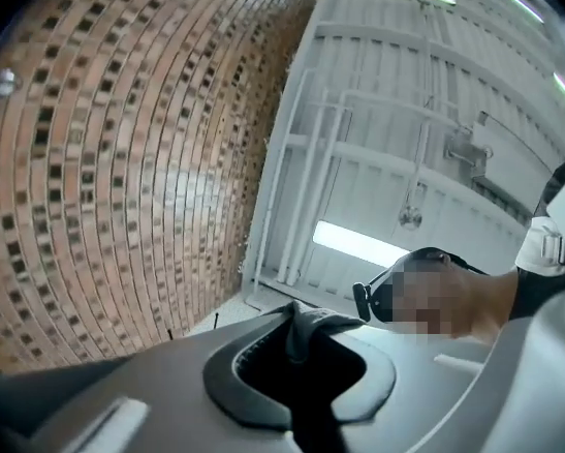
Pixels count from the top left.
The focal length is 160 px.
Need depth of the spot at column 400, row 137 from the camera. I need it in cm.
approx. 123.8 centimetres
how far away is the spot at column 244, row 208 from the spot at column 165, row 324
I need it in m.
approx. 1.012 metres
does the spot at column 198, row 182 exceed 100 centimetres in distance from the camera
nope
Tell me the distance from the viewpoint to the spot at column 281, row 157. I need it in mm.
approx. 1318 millimetres
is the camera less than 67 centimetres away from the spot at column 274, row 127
nope
